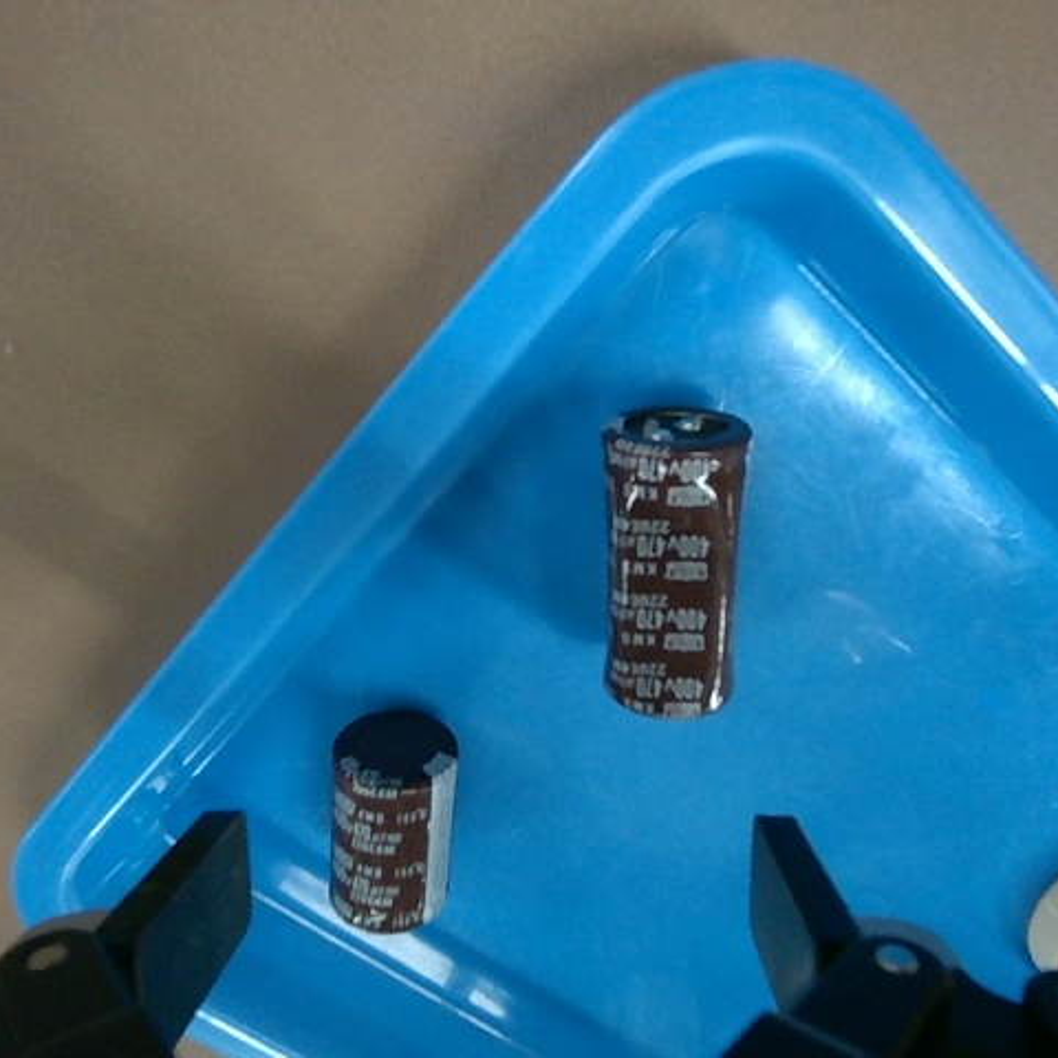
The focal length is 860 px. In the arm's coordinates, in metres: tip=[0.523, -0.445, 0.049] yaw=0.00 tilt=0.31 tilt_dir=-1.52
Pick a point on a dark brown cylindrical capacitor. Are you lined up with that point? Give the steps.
Dark brown cylindrical capacitor: pixel (675, 461)
Going straight down, the gripper lands at: (507, 705)
Error right in the image ≈ 0.035 m
Error up in the image ≈ 0.071 m
Image right, in the arm's axes = (cos(yaw), sin(yaw)) = (cos(0.00), sin(0.00)) = (1.000, 0.000)
Image up, in the arm's axes = (-sin(yaw), cos(yaw)) = (0.000, 1.000)
Move = error right × image right + error up × image up = 0.035 × (1.000, 0.000) + 0.071 × (0.000, 1.000) = (0.035, 0.071) m
New position = tip + move = (0.523, -0.445) + (0.035, 0.071) = (0.558, -0.374) m
Length of the move = √(0.035² + 0.071²) = 0.079 m
Lined up (within 0.02 m)? 0.079 ≥ 0.02, so no
